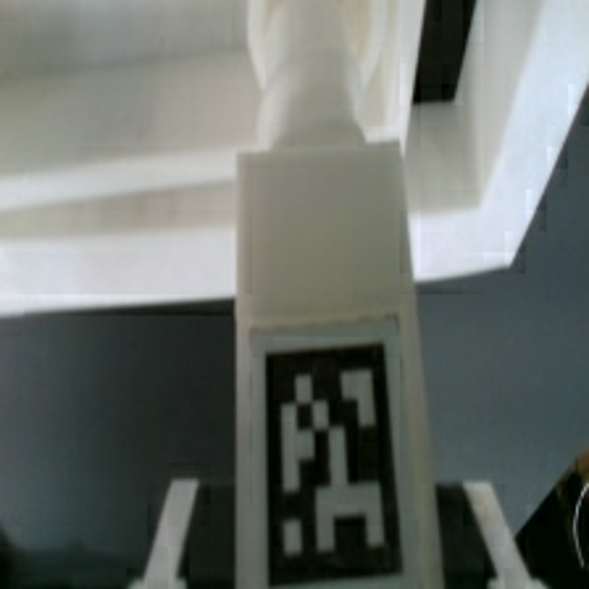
depth of point (245, 93)
126 mm
From where this photo was taken, how far away is point (498, 261)?
149 mm
Camera distance of point (548, 385)?
258 mm
What is the true 3D distance from point (72, 458) to point (245, 93)?
203 mm
